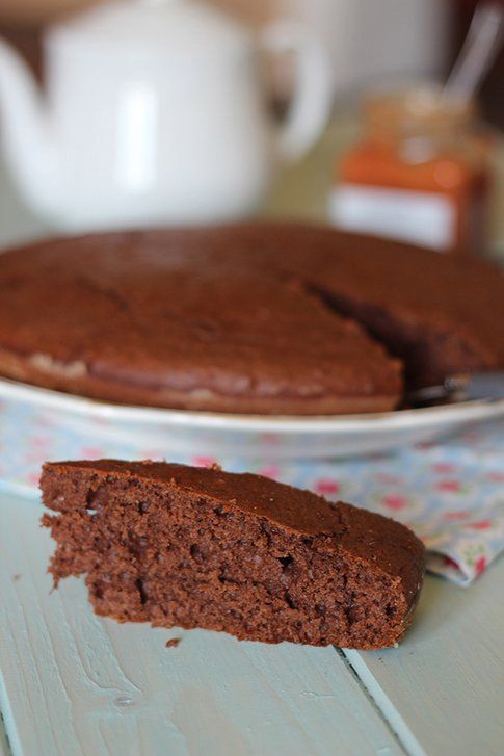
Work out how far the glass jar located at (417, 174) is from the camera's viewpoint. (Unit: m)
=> It's about 0.822 m away.
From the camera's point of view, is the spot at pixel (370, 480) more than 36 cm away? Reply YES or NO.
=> YES
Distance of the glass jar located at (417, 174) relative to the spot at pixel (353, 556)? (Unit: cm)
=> Estimated: 33.4 cm.
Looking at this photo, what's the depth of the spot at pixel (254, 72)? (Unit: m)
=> Approximately 0.809 m.
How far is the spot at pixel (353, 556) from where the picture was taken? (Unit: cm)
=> 53.8 cm.
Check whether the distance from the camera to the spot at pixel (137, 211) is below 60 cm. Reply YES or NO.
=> NO
